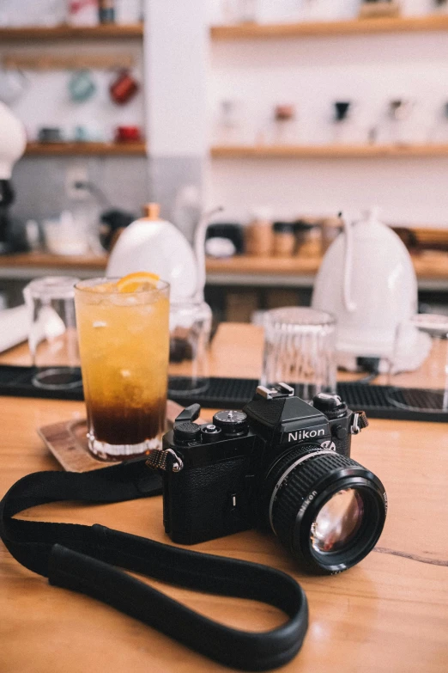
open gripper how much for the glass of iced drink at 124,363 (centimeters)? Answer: 6.5
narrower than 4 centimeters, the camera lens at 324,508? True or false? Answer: false
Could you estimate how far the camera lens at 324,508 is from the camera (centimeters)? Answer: 53.3
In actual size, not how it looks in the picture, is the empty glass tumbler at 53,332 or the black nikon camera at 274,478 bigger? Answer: black nikon camera
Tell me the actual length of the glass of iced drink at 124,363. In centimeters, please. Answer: 13.4
